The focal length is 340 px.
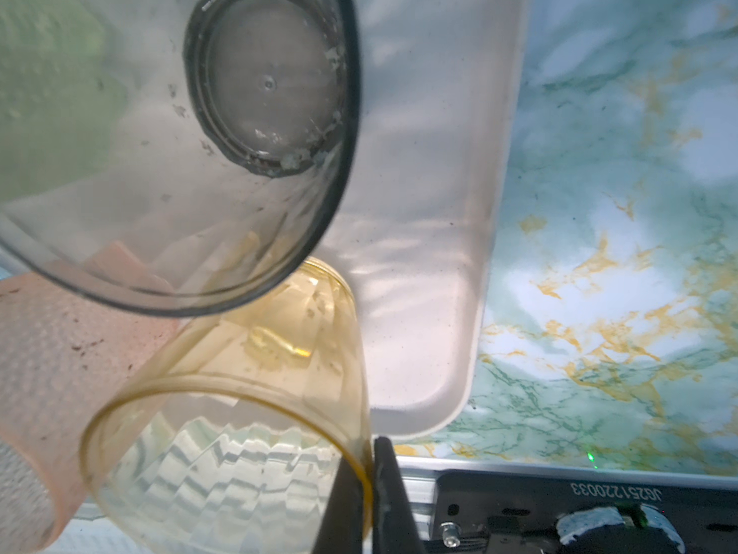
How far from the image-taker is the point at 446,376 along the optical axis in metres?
0.166

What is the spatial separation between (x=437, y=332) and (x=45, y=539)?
148 mm

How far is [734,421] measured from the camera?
176 millimetres

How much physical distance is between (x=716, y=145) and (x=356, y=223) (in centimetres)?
12.8

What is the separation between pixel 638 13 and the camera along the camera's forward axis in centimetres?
10.6

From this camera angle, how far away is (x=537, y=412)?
0.177 metres

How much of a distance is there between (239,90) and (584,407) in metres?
0.203

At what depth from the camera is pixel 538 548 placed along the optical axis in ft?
0.657

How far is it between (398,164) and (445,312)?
64mm

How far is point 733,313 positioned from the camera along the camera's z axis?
0.491 ft

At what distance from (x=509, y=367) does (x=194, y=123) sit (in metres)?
0.165

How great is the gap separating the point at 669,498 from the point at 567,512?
53mm

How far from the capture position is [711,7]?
10.5 cm

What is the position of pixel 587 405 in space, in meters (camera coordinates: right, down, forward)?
(0.107, 0.059, 0.175)

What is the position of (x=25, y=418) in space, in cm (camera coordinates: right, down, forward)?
(-8.5, 3.2, 8.0)

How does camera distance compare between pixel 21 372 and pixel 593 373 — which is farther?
pixel 593 373

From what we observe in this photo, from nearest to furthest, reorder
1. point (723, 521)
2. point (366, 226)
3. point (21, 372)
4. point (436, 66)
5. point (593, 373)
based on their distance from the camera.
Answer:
point (21, 372)
point (436, 66)
point (366, 226)
point (593, 373)
point (723, 521)

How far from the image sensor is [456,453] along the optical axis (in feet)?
0.630

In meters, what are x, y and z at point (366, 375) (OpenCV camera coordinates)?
(-0.001, 0.045, 0.169)

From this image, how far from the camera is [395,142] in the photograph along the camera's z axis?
0.122 meters

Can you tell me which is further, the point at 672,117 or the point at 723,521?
the point at 723,521

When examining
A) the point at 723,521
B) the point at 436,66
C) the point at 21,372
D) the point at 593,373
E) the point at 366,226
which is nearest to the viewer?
the point at 21,372

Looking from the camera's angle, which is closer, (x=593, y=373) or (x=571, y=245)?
(x=571, y=245)
